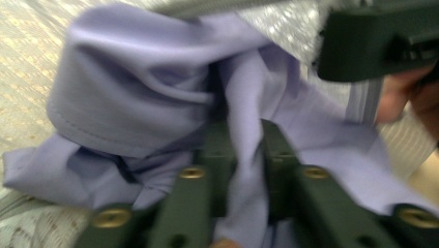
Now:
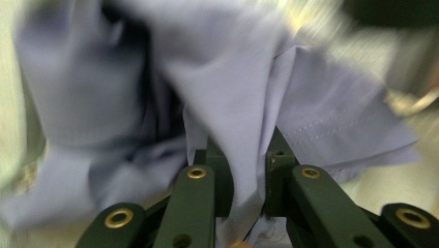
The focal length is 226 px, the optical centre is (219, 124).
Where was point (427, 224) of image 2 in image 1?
on the gripper
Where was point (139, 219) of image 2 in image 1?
on the gripper
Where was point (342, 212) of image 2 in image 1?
on the gripper
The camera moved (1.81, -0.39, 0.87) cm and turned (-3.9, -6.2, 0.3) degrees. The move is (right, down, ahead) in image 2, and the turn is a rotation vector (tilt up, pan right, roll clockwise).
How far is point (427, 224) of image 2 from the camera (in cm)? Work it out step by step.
In image 1: it moves with the camera, so can't triangulate
Estimated depth ≈ 5.4 cm
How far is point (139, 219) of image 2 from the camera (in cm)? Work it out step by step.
In image 1: it moves with the camera, so can't triangulate
Estimated depth ≈ 5.7 cm
